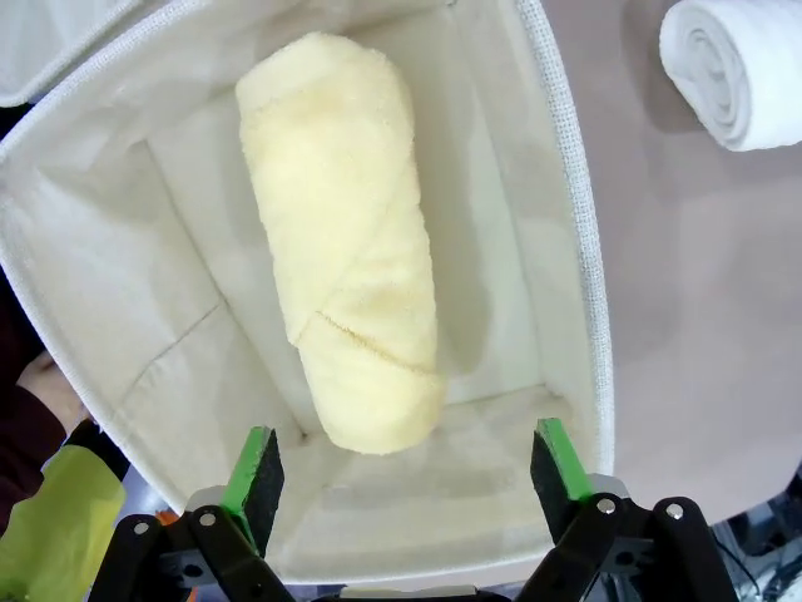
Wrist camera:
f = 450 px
Measured across, the pale yellow towel comes to 7.9 centimeters.
Measured from the camera, the pale yellow towel is 21.0 centimeters away.
